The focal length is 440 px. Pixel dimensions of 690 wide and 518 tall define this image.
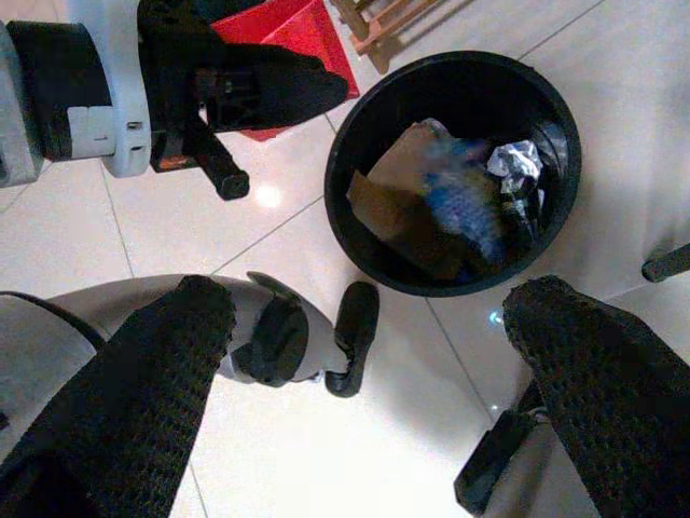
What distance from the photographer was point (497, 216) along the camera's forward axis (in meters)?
0.538

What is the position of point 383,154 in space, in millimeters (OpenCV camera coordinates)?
(51, -130, 569)

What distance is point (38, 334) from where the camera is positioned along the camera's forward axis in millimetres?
215

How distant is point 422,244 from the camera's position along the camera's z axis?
575 mm

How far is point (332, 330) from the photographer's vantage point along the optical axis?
56.3cm

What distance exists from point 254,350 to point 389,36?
23.26 inches

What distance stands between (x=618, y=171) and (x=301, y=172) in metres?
0.486

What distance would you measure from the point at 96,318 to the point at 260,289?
16.8 centimetres

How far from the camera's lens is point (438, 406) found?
63.3cm

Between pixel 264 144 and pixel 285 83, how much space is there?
658 mm

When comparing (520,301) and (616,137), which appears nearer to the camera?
(520,301)

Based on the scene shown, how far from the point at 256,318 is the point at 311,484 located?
0.447m

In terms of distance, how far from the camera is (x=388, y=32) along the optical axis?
2.151ft

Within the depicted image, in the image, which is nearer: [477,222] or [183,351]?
[183,351]

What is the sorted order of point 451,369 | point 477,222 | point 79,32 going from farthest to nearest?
point 451,369
point 477,222
point 79,32

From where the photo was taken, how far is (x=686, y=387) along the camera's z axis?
0.062 meters

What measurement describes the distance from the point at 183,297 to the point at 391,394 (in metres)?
0.616

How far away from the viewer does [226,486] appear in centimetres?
76.7

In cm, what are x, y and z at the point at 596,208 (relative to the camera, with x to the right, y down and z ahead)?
(34.2, -6.2, 58.9)

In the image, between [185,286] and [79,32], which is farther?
[79,32]

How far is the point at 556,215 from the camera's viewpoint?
0.433 m

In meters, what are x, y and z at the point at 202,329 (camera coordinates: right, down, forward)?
(-0.028, 0.015, 0.087)

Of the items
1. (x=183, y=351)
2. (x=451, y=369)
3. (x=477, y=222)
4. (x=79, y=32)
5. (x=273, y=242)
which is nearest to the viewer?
(x=183, y=351)
